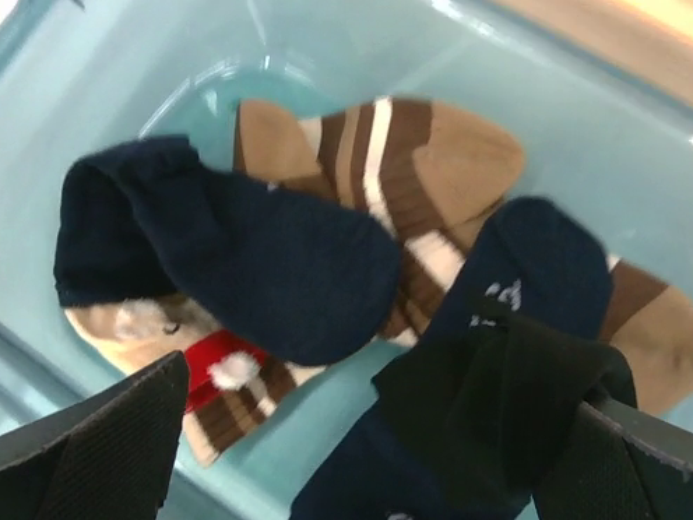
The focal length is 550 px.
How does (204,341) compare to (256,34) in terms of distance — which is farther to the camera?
(256,34)

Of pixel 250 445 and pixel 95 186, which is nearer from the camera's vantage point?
pixel 95 186

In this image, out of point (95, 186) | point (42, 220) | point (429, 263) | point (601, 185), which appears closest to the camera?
point (95, 186)

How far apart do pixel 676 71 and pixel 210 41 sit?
238 millimetres

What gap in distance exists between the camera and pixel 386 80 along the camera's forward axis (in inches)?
11.65

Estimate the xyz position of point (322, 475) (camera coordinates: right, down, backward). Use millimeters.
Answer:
(-11, 96, -237)

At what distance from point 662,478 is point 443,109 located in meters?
0.213

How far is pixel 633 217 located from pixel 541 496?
7.63 inches

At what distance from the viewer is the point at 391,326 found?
0.764 ft

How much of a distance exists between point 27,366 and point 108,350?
11.2 cm

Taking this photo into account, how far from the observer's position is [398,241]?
254 mm

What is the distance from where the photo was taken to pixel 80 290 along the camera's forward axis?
21.5 centimetres

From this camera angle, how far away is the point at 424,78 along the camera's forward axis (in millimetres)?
294

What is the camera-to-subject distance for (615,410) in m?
0.097

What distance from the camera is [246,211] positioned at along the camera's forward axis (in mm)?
252

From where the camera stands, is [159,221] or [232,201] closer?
[159,221]

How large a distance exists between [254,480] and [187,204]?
5.34 inches

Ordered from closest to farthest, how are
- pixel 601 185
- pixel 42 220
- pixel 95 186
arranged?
1. pixel 95 186
2. pixel 601 185
3. pixel 42 220

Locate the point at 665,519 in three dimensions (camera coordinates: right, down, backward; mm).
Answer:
(43, 35, -71)

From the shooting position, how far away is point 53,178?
1.005 ft

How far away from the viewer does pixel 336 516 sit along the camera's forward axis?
22.9 centimetres

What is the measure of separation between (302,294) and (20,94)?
22.2cm

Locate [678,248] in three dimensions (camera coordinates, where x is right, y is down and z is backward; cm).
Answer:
(16.2, -0.6, -26.3)
